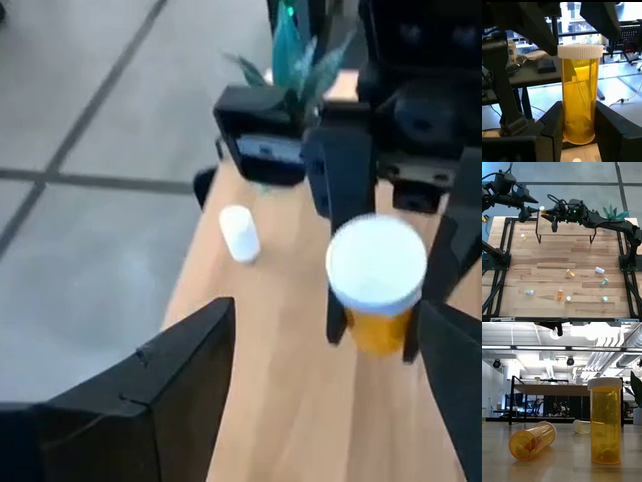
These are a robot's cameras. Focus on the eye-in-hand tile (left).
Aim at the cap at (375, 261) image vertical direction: up
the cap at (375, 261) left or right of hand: right
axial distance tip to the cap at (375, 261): 0.009 m
